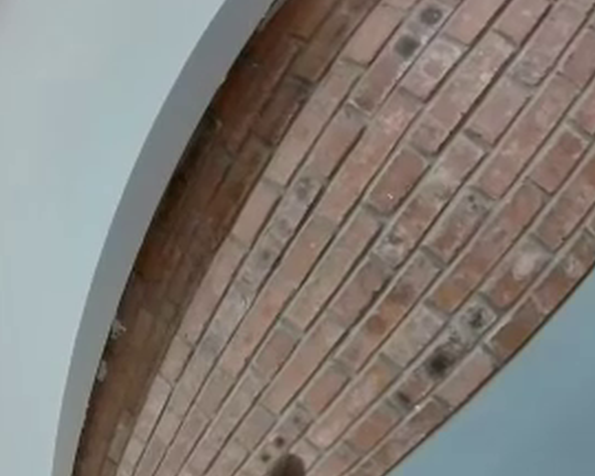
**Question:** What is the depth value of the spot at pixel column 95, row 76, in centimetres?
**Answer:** approximately 55.9 centimetres

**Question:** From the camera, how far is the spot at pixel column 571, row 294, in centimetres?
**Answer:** approximately 42.6 centimetres

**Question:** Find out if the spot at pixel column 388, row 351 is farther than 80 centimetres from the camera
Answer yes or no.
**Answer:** no

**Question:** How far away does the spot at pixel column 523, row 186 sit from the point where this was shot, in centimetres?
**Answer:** approximately 46.2 centimetres

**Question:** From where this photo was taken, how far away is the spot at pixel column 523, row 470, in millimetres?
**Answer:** approximately 384 millimetres

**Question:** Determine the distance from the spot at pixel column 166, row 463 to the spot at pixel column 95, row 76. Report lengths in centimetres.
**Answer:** approximately 87.4 centimetres

